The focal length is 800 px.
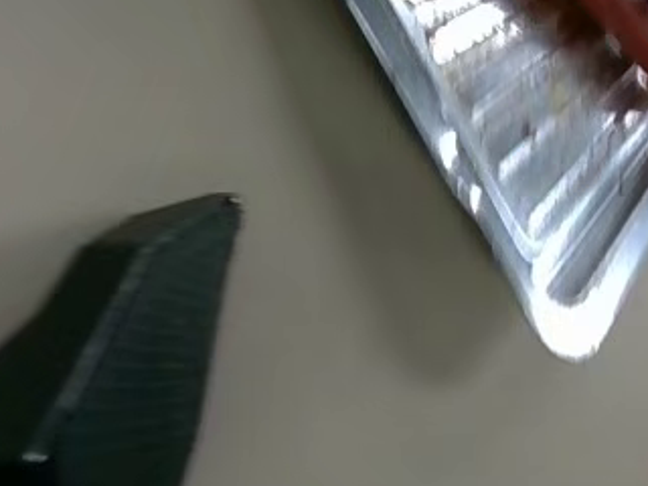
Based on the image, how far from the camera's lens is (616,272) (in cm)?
17.4

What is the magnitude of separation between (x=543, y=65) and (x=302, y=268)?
0.09 m

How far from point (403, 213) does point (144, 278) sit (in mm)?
69

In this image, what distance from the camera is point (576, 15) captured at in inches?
7.53

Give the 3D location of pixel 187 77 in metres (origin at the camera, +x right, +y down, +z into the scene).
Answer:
(-0.019, -0.023, 0.114)

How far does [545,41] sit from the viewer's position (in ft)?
0.59

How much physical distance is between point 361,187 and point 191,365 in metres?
0.05

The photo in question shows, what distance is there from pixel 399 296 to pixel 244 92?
0.04m

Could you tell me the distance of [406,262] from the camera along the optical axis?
134 mm

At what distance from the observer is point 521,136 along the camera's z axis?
16.7cm

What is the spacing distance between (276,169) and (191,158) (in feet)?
0.04

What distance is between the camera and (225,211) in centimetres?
9.7

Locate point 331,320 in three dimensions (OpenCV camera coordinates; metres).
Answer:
(0.001, 0.011, 0.122)

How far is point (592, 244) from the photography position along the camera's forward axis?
17.7 cm

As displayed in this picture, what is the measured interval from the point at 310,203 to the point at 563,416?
7.0 cm

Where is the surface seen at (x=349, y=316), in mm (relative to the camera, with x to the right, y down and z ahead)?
(4, 11, 124)

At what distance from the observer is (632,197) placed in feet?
0.63

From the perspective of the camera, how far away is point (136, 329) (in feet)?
0.24
